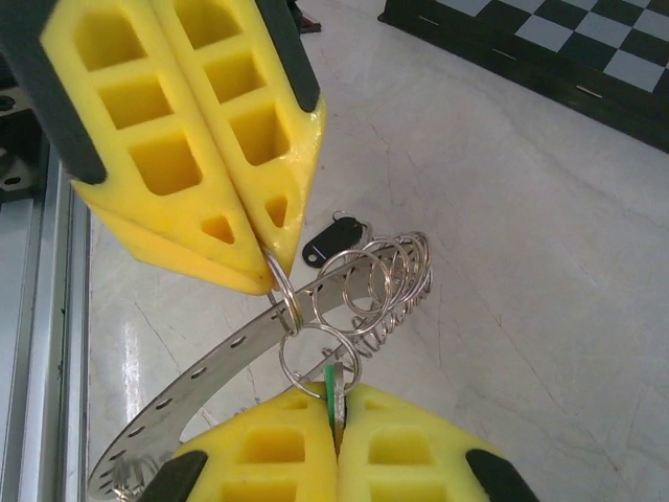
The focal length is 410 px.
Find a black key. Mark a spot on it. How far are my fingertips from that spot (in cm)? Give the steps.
Where the fingertips would meet: at (336, 407), depth ~ 9.3 cm
Black key: at (335, 238), depth ~ 28.8 cm
Ahead = object depth - fingertip depth = 28.8 - 9.3 = 19.5 cm
Right of the fingertips ~ 0.2 cm
Down from the fingertips ~ -4.5 cm
Straight-line distance = sqrt(ahead**2 + right**2 + down**2) = sqrt(19.5**2 + 0.2**2 + (-4.5)**2) = 20.0 cm
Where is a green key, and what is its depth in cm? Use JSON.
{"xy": [331, 382], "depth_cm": 8.3}
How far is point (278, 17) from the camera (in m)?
0.084
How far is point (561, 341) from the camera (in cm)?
26.2
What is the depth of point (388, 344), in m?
0.257
